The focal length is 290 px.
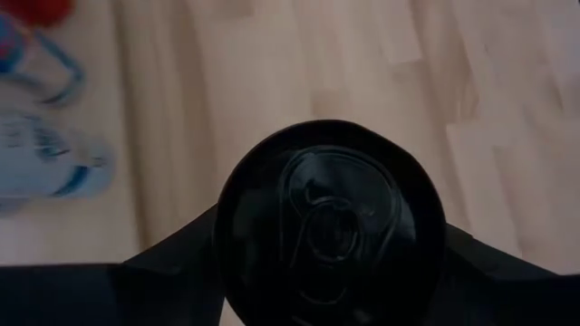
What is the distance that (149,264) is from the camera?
5.8cm

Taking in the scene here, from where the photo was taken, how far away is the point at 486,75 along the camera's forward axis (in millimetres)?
332

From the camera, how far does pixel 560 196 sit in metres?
0.315

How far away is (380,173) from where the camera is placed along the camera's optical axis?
3.11 inches

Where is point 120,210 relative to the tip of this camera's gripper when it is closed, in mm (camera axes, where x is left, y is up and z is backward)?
(164, -21, -151)

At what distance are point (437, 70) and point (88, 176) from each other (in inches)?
14.26

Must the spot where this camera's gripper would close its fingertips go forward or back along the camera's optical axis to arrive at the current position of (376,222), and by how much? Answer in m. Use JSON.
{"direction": "back", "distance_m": 0.032}

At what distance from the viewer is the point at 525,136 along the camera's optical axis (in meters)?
0.323

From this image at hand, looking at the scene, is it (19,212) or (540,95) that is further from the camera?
(540,95)

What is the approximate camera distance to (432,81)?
0.329 m

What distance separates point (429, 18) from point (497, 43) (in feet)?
0.275

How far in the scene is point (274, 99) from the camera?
1.058 ft

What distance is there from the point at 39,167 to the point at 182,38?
0.686 ft

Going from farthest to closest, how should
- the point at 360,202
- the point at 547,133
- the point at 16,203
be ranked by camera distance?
the point at 547,133 → the point at 16,203 → the point at 360,202

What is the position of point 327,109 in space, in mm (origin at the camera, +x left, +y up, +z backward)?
(-39, 63, -322)

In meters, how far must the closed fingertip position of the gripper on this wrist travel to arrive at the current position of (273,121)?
0.222

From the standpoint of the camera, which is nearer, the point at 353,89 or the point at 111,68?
the point at 111,68

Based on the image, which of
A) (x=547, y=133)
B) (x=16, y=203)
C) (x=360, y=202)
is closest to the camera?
(x=360, y=202)

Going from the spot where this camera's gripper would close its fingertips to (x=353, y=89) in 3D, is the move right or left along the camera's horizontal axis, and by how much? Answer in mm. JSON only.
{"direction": "right", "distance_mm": 59}

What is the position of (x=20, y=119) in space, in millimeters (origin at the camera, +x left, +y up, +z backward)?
(164, 28, -175)

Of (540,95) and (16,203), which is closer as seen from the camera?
(16,203)

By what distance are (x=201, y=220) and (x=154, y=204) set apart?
0.252m

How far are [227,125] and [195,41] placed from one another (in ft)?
0.347

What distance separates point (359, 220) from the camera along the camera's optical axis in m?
0.077

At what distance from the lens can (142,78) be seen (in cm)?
32.3

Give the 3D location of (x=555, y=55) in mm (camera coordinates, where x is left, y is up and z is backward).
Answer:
(-306, 128, -337)

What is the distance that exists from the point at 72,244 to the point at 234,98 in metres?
0.205
